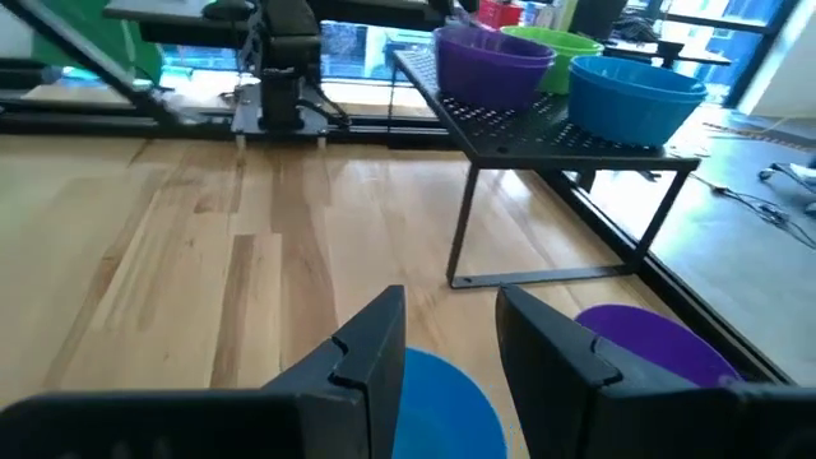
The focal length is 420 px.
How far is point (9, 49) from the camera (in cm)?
262.1
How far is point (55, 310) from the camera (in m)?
0.30
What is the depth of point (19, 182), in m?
0.43
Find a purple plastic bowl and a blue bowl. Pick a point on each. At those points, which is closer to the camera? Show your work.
Purple plastic bowl: at (494, 64), depth ≈ 36.3 cm
Blue bowl: at (449, 426), depth ≈ 25.5 cm
Compare the depths: 25.5 < 36.3
Answer: blue bowl
